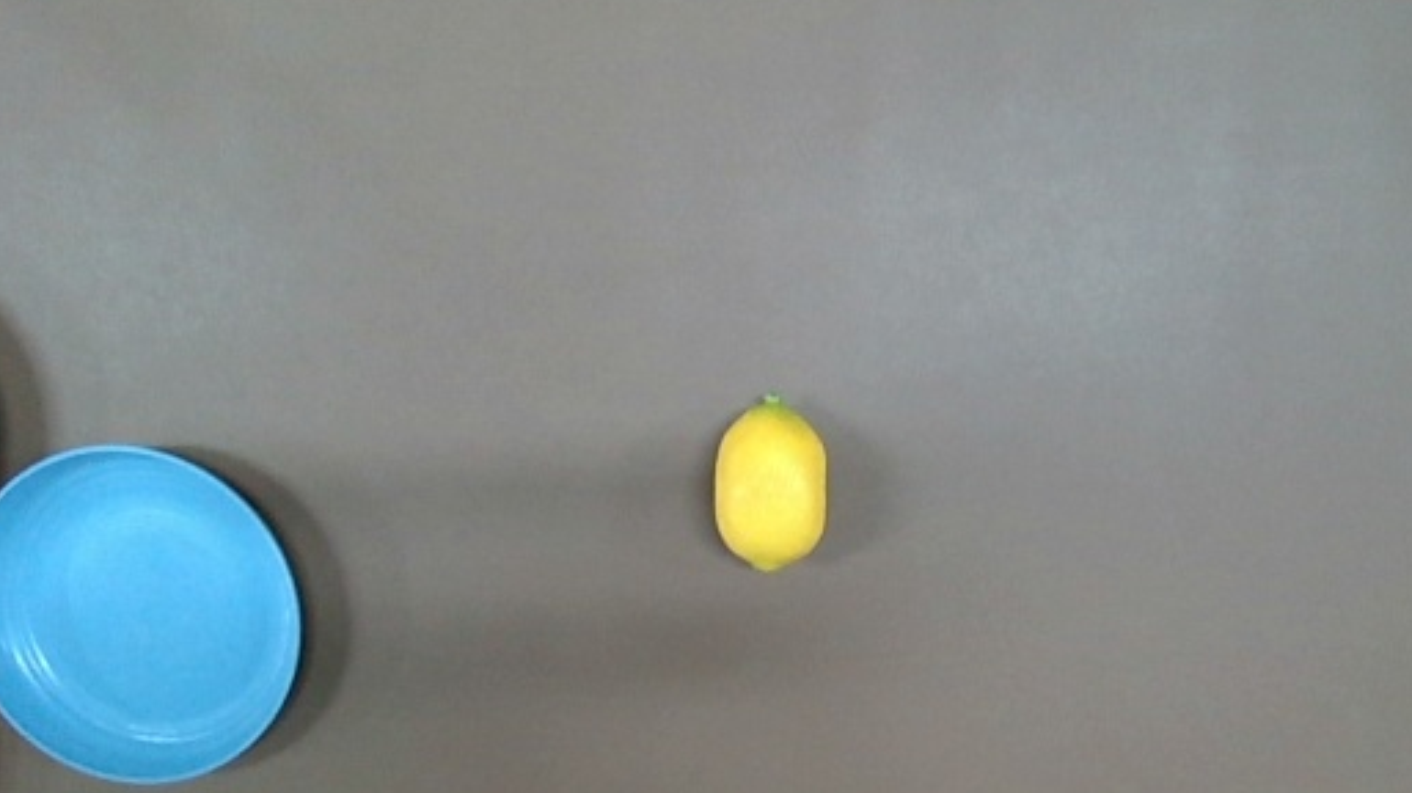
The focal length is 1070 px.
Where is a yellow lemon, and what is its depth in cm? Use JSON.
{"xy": [772, 488], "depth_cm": 54.3}
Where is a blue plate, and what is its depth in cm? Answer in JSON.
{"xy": [130, 615], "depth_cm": 61.9}
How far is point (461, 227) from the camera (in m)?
0.590
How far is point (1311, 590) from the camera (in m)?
0.599
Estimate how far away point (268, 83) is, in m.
0.583
